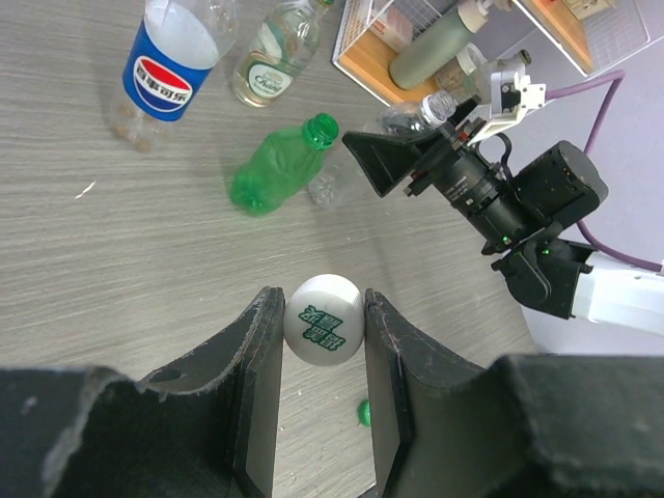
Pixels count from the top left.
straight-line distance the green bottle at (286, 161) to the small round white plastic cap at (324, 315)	27.1 cm.
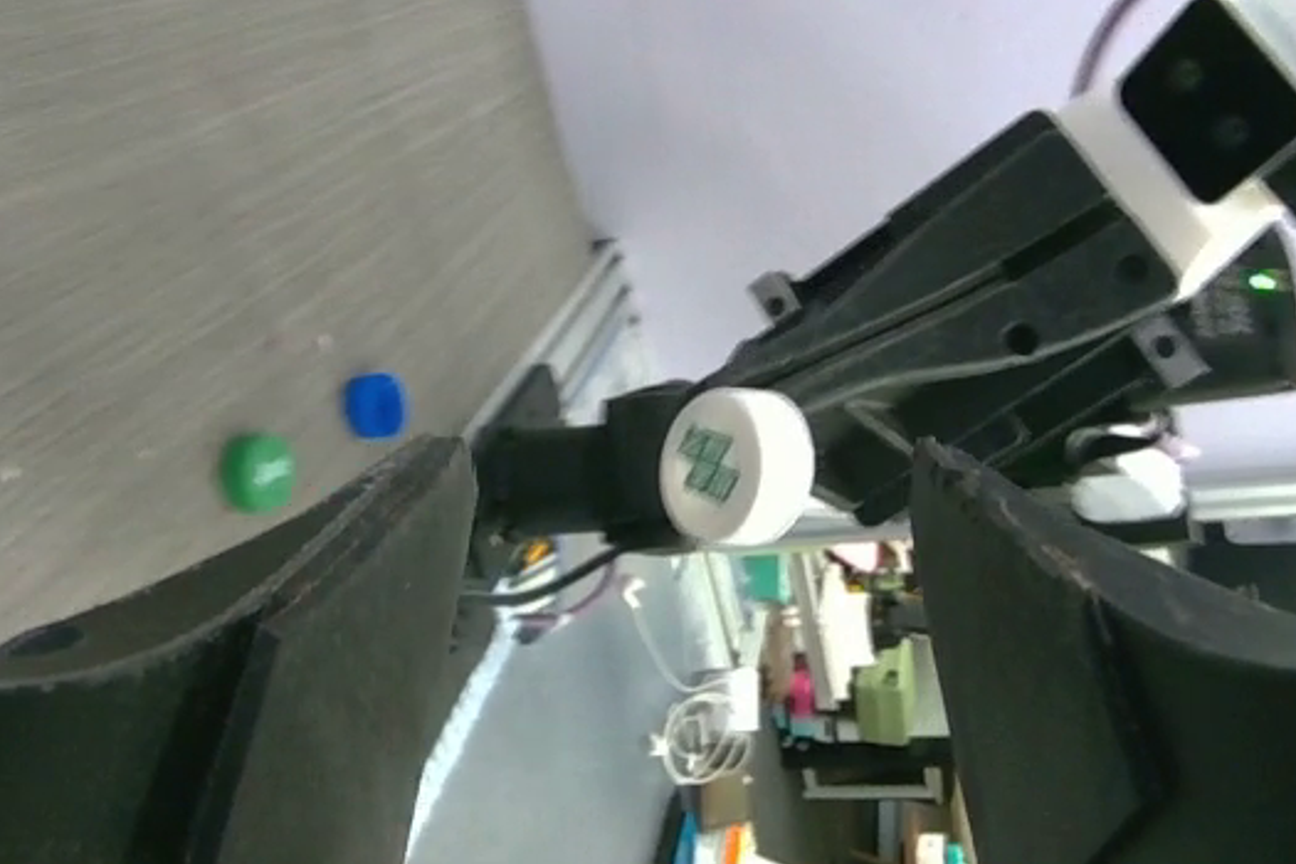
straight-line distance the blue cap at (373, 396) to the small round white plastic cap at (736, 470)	31.3 cm.
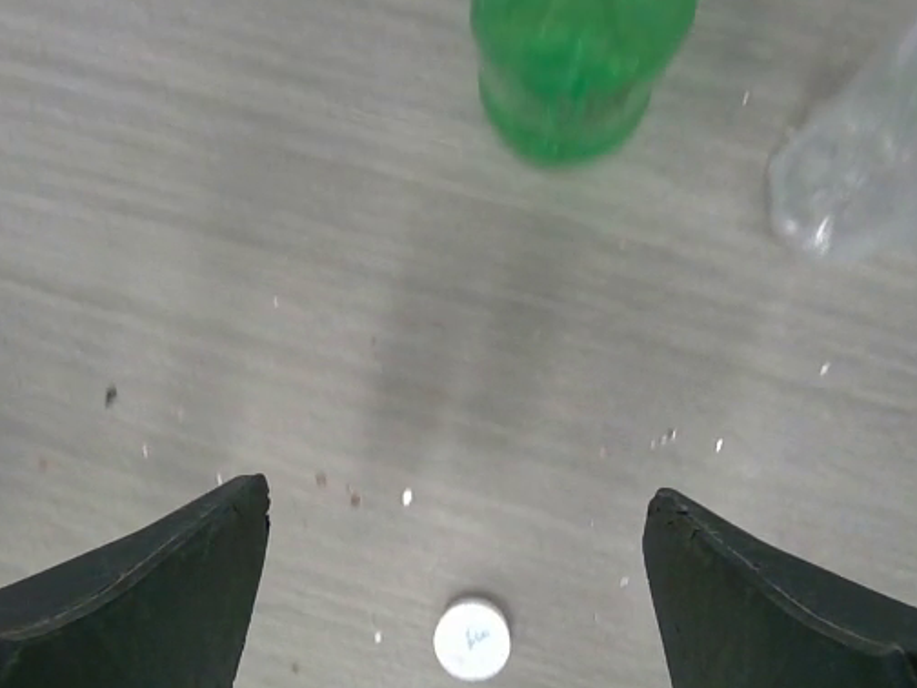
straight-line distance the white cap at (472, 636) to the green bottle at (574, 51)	21.4 cm.
